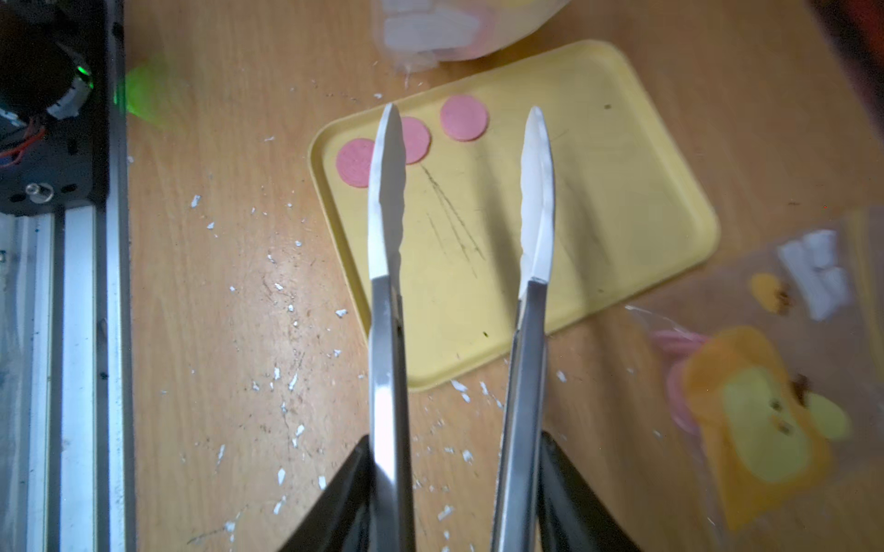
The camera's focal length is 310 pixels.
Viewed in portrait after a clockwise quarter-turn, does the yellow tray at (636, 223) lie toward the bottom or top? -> bottom
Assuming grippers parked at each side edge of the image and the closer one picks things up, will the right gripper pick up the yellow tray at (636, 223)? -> yes
